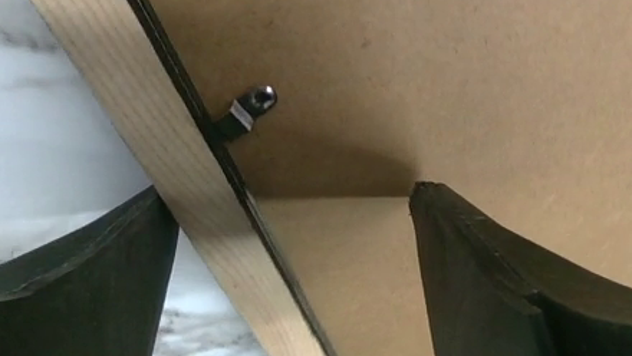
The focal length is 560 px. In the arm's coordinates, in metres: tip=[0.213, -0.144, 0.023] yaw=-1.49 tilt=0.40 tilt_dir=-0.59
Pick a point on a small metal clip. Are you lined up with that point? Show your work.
Small metal clip: pixel (259, 101)
Where the gripper would land: (298, 188)
Gap right in the picture ~ -0.009 m
Gap up in the picture ~ 0.028 m
Picture right, in the arm's axes = (cos(yaw), sin(yaw)) = (cos(-1.49), sin(-1.49)) = (0.081, -0.997)
Picture up, in the arm's axes = (-sin(yaw), cos(yaw)) = (0.997, 0.081)
Move = gap right * picture right + gap up * picture up = -0.009 * (0.081, -0.997) + 0.028 * (0.997, 0.081) = (0.027, 0.011) m
Target = tip + move = (0.213, -0.144) + (0.027, 0.011) = (0.240, -0.133) m
Distance to move = sqrt(0.027**2 + 0.011**2) = 0.029 m
Lined up (within 0.02 m)? 0.029 >= 0.02, so no
